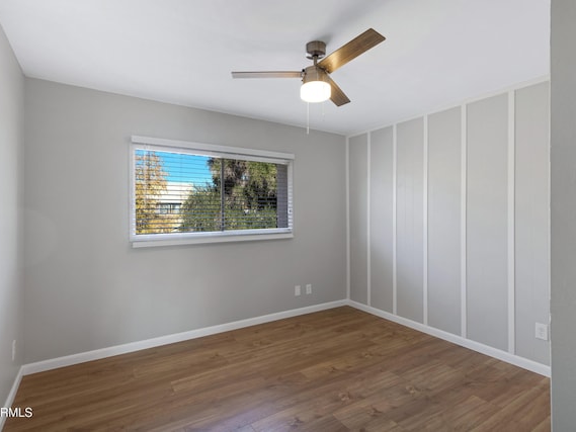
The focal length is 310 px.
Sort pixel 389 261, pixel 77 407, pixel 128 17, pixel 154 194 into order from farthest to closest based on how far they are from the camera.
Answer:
pixel 389 261 > pixel 154 194 > pixel 77 407 > pixel 128 17

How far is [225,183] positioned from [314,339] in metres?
1.92

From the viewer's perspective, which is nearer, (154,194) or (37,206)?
(37,206)

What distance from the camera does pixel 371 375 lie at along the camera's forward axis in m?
2.50

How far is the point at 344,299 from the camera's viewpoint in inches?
171

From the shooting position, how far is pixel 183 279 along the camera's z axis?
3140 millimetres

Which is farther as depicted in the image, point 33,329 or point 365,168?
point 365,168

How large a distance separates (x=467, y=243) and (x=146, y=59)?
3.21 meters

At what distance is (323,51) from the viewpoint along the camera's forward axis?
201cm

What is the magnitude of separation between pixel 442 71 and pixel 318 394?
262cm

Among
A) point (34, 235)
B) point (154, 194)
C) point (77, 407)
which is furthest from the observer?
point (154, 194)

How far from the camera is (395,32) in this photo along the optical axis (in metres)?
1.92

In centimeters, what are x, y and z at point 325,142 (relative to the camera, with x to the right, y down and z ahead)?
(50, -99, 417)

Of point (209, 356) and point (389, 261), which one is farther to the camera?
point (389, 261)

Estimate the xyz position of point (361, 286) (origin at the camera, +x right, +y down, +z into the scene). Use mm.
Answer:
(988, 948, 4164)

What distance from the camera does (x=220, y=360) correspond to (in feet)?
8.97

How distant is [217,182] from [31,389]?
2279mm

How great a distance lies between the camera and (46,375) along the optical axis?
244 centimetres

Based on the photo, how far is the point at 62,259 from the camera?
257cm

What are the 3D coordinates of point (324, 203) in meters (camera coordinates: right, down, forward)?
(0.49, -0.16, 4.15)

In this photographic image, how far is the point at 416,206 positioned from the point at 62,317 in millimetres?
3587

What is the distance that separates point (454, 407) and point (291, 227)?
7.80 ft

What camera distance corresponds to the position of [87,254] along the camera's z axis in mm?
2683
